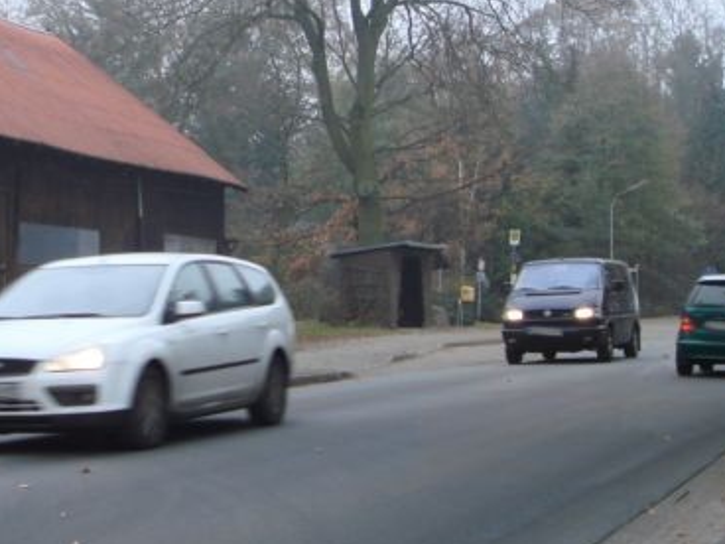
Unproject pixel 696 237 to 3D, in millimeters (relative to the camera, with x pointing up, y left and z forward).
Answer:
(1748, -16773, 81087)

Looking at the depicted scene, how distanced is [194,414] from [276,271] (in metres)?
43.5

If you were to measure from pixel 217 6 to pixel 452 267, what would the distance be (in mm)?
26752

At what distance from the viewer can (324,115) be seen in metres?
45.4

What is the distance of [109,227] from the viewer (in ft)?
112

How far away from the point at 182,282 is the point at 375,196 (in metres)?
31.5

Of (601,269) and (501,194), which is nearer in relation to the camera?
(601,269)

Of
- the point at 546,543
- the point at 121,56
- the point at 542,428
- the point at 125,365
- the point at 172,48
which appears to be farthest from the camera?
the point at 121,56

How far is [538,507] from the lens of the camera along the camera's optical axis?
34.9ft

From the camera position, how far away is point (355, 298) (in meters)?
46.2

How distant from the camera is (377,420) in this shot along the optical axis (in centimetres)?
1633

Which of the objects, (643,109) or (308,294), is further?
(643,109)

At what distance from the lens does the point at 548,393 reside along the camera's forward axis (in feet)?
67.7

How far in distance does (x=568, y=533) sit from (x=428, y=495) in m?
1.49

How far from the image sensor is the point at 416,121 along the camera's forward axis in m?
60.6

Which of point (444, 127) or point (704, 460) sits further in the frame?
point (444, 127)

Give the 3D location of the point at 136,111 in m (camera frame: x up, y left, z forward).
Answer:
(4.09, 5.74, 39.59)

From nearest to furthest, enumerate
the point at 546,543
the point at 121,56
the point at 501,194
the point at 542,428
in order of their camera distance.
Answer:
the point at 546,543 → the point at 542,428 → the point at 121,56 → the point at 501,194

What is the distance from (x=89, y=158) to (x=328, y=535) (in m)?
23.7

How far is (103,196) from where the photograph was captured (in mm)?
33926

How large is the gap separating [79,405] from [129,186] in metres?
22.8

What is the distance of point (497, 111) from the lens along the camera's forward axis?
40.4 meters

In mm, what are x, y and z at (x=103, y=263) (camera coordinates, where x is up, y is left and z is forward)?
(84, 2453, 14718)
